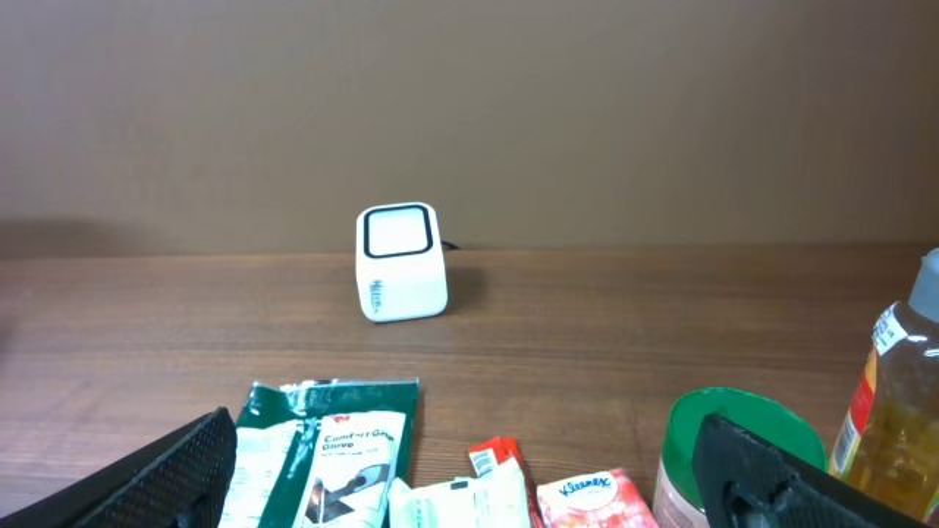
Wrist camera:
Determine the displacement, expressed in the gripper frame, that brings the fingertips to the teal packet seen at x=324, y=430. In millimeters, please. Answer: Move the gripper 105mm to the left, 187mm down and 195mm forward.
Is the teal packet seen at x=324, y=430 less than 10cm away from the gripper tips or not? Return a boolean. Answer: False
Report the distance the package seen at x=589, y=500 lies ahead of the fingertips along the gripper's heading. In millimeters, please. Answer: Something like 109mm.
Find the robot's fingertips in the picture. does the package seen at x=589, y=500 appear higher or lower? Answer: The package seen at x=589, y=500 is lower in the picture.
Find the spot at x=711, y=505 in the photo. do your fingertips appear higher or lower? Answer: In the photo, the fingertips appear higher than the spot at x=711, y=505.
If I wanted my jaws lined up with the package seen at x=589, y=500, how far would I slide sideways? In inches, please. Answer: I'd say 2.6in to the right.
